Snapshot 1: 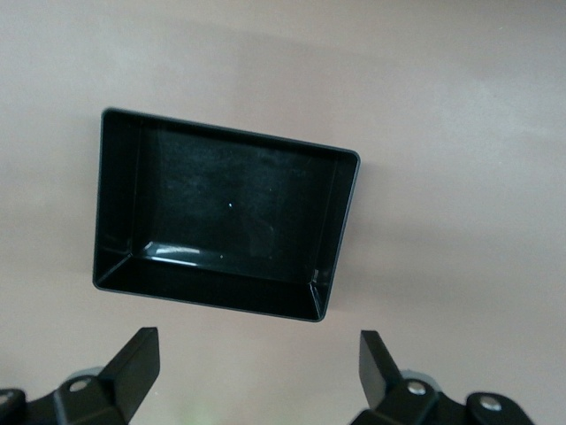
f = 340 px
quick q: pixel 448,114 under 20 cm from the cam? No
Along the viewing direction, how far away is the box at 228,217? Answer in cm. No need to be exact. 54 cm
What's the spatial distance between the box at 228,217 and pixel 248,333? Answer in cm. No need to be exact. 21 cm
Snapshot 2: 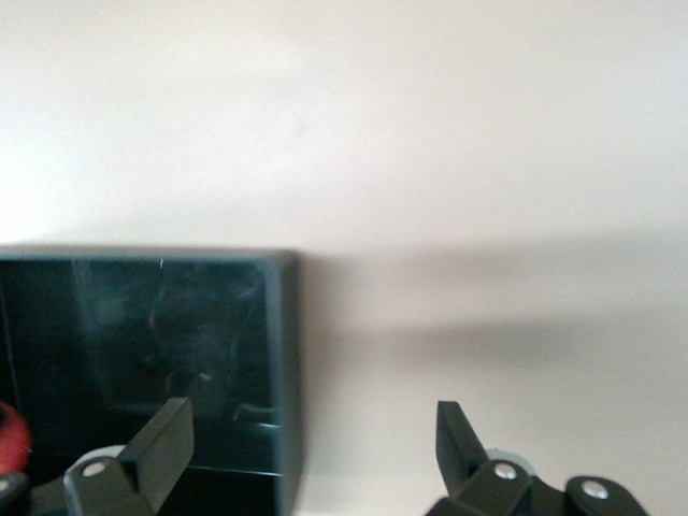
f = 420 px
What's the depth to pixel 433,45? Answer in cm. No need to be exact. 31 cm
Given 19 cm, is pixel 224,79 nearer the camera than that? No
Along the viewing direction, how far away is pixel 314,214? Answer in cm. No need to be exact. 35 cm
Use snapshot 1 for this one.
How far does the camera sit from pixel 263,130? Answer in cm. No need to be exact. 51 cm
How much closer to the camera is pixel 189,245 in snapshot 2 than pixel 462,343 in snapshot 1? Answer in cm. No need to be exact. 24 cm
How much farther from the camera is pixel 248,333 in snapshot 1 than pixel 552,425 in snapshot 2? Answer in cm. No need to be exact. 24 cm
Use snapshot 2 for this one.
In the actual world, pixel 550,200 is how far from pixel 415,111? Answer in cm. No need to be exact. 12 cm
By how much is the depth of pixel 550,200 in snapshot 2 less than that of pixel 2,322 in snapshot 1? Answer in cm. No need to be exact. 26 cm
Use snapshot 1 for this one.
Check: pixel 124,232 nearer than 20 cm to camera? No
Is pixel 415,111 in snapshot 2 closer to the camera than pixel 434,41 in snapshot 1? Yes
